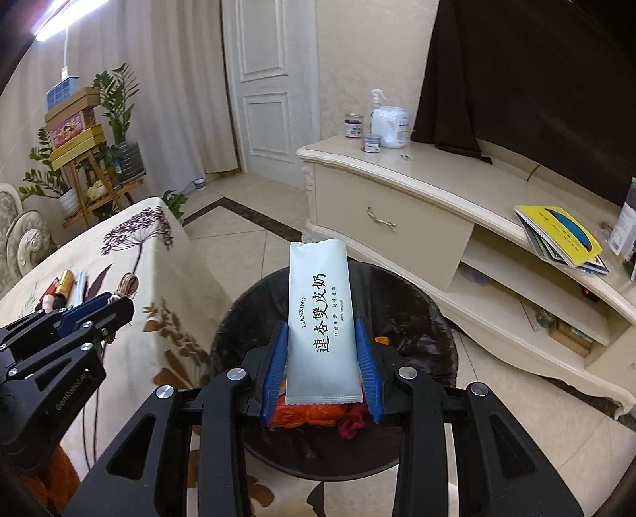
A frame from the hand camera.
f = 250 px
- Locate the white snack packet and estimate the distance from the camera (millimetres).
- (320,318), 118 millimeters
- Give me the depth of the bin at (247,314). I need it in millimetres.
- approx. 300 millimeters
